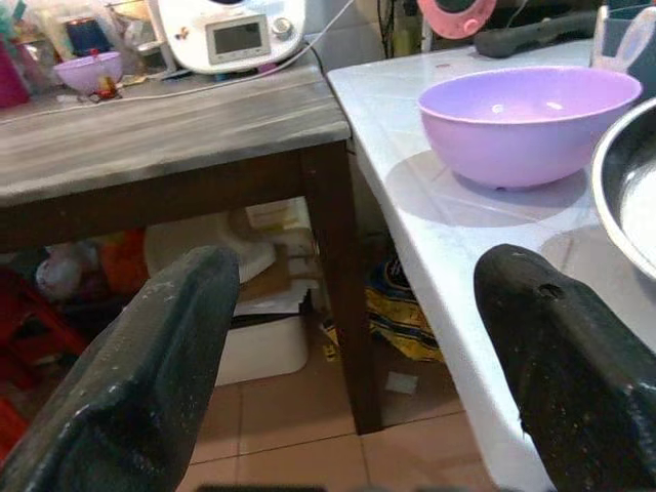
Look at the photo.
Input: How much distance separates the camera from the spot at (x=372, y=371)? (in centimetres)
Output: Approximately 80.0 centimetres.
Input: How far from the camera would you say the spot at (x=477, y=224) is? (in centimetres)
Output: Approximately 27.2 centimetres.
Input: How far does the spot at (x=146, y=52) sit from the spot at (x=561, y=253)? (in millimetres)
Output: Approximately 956 millimetres.
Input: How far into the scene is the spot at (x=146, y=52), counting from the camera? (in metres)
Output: Approximately 0.904 metres.
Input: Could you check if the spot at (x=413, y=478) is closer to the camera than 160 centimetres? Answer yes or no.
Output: Yes.
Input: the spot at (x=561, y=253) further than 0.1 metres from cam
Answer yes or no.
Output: Yes.
